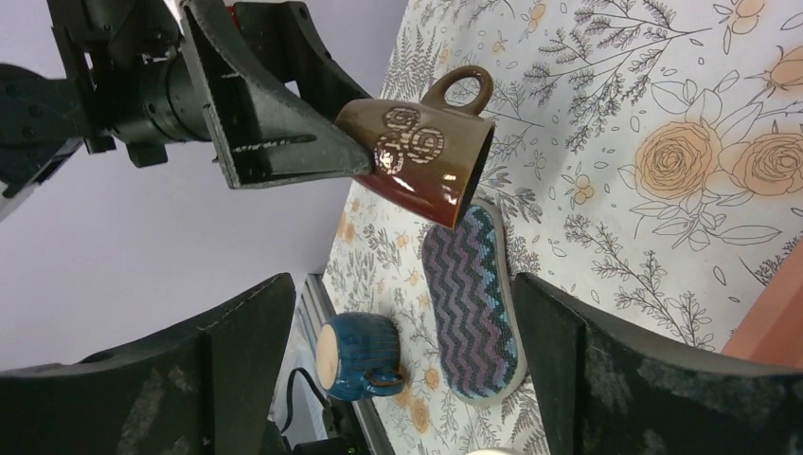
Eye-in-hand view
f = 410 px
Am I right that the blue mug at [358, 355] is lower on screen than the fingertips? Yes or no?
Yes.

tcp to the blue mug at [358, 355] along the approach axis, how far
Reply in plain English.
The axial distance from the jaws to the blue mug at [358, 355] is 74 millimeters.

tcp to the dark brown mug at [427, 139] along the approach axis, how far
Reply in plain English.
The axial distance from the jaws to the dark brown mug at [427, 139] is 94 millimeters.

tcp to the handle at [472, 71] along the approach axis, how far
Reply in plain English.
The axial distance from the jaws to the handle at [472, 71] is 144 millimeters.

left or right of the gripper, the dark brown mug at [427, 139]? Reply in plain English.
In the photo, the dark brown mug at [427, 139] is found to the right of the gripper.

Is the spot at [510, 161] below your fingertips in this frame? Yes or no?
No.

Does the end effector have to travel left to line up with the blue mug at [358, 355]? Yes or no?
Yes

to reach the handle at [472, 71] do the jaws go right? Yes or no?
Yes

